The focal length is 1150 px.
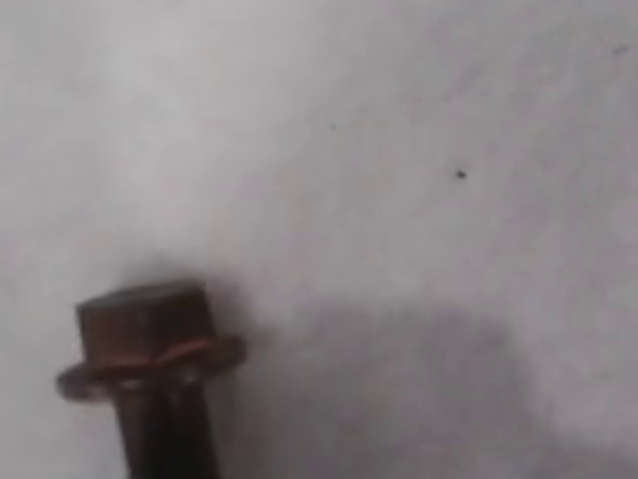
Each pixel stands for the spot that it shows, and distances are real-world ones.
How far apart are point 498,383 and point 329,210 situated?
0.03 meters

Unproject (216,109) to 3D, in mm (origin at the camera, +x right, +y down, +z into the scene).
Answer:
(-12, -15, 134)

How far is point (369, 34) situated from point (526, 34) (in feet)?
0.06

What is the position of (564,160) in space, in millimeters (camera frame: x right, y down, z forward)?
(28, -9, 133)

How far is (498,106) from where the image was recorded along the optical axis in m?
0.13

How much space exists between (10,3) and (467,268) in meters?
0.06

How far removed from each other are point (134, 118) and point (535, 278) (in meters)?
0.05

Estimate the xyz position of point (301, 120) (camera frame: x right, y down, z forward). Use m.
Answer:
(-0.002, -0.014, 0.134)

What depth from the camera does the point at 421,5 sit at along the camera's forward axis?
0.436ft

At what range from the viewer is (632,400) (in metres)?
0.13

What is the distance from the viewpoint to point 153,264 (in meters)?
0.14

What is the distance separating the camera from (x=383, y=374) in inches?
5.32

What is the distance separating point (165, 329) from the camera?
12.6cm

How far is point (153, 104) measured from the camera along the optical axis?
13.5 cm

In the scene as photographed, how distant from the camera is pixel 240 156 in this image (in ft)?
0.44

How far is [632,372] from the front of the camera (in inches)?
5.27

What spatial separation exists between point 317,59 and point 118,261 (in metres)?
0.03
